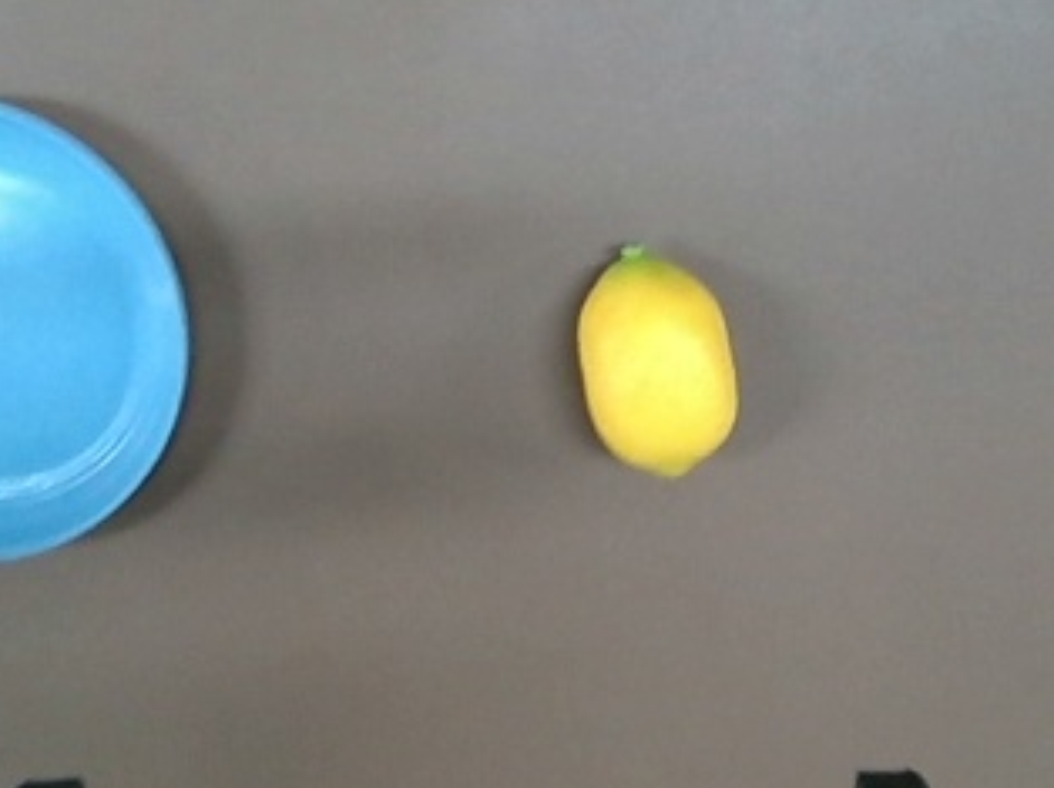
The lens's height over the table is 0.55 metres.
